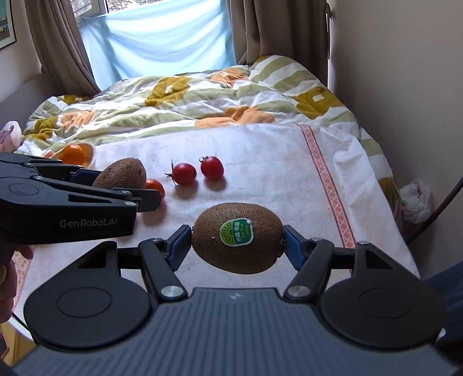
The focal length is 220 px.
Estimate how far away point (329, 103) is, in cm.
73.0
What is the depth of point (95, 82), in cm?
131.5
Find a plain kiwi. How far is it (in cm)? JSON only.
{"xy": [254, 257], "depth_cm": 11.4}
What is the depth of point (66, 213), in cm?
7.3
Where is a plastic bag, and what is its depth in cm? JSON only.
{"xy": [415, 195], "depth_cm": 52.5}
